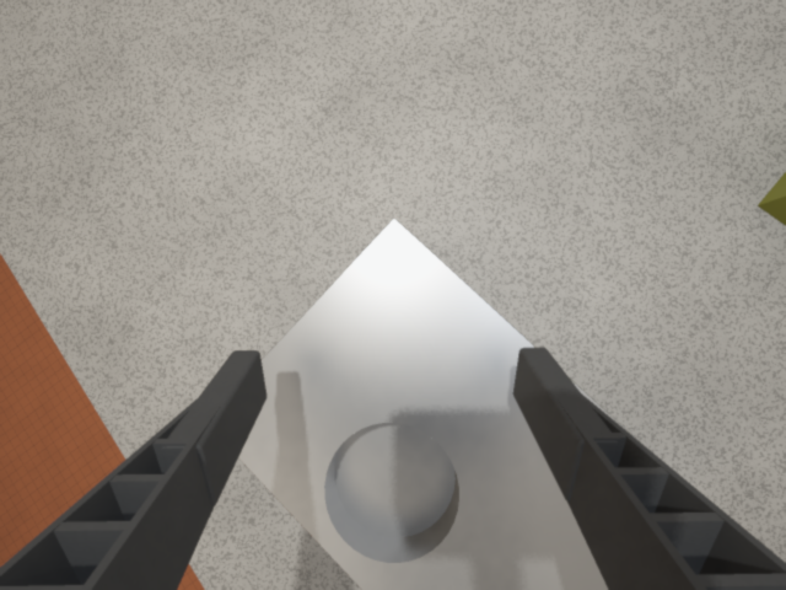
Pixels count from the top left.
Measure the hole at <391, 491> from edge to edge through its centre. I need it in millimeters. 53
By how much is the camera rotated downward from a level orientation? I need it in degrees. 84
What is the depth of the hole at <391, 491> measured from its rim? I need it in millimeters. 17
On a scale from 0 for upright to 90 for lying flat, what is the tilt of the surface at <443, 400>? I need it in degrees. 90
